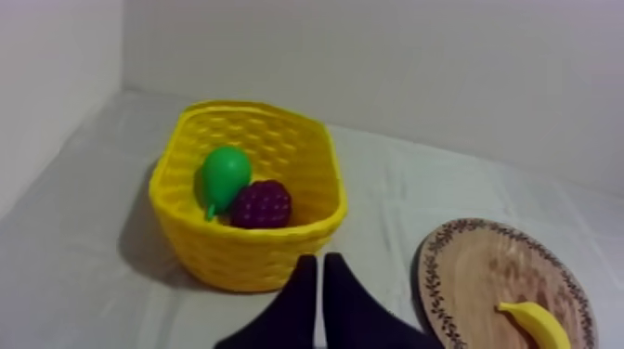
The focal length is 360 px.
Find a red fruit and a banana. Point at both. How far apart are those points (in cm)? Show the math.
Red fruit: at (261, 210), depth ≈ 39.1 cm
Banana: at (534, 317), depth ≈ 35.9 cm
Gap in the image plane ≈ 36.0 cm
Depth gap = 39.1 - 35.9 = 3.2 cm
Total distance = √(gap in the image plane² + depth gap²) = √(36.0² + 3.2²) = 36.1 cm
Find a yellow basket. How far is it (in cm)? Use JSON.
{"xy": [241, 260], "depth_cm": 31.0}
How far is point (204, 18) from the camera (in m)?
0.592
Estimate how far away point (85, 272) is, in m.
0.330
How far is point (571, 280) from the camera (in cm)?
45.2
